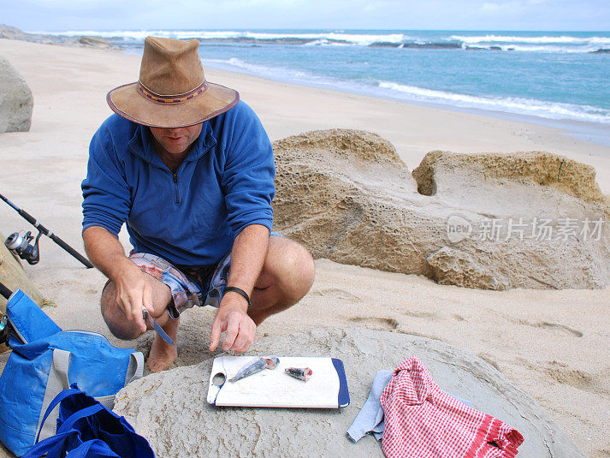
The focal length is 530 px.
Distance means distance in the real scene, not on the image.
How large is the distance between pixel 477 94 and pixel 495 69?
26.8ft

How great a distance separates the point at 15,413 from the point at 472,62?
29.0 m

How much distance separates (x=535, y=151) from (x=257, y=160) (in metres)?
2.86

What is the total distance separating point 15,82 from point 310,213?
5.15 m

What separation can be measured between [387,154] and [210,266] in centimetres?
237

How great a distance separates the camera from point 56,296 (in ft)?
10.4

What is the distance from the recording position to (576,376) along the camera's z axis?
2.74 m

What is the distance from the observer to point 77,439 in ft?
4.91

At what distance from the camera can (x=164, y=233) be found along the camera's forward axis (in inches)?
95.2

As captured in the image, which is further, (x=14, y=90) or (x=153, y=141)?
(x=14, y=90)

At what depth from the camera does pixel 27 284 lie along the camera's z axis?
2867 millimetres

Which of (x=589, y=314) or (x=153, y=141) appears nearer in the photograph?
(x=153, y=141)

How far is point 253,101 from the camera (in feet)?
39.7

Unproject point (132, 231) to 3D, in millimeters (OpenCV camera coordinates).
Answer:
(-853, 13, 2616)

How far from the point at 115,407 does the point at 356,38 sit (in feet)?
199

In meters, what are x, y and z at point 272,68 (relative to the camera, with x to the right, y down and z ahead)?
(-1.43, -7.02, 23.37)

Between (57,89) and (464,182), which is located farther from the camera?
(57,89)

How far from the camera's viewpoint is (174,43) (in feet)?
6.95

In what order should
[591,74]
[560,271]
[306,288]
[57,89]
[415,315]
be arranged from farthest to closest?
[591,74] → [57,89] → [560,271] → [415,315] → [306,288]

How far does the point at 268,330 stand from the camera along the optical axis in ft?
9.73

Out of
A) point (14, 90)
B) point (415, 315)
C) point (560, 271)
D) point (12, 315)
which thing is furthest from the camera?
point (14, 90)

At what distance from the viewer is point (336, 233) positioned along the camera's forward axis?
3.95 meters

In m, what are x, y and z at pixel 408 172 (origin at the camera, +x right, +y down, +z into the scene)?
(0.87, -0.47, 4.49)
